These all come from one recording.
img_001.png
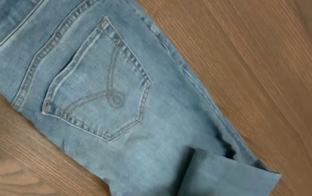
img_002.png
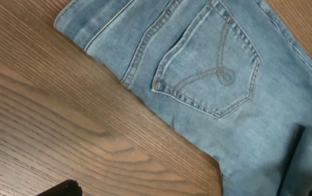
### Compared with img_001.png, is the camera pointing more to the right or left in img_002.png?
Left

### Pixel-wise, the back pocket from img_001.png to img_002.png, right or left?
Right

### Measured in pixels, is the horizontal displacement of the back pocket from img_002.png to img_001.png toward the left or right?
Left

